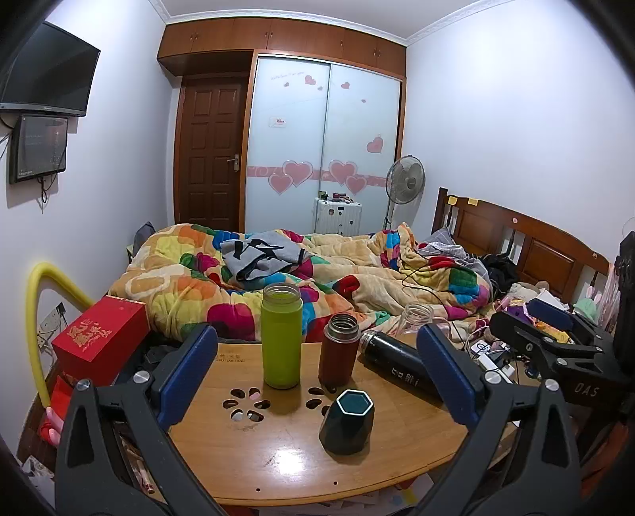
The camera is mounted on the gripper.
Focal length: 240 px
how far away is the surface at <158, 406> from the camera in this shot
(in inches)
Around 2.4 inches.
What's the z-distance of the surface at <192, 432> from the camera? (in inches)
Around 10.0 inches.
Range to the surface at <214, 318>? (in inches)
Around 23.8 inches.
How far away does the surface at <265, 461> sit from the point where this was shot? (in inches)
Around 9.3 inches.
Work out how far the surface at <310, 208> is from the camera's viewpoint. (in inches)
Around 92.8 inches.
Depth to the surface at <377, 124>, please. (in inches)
Around 84.8 inches.
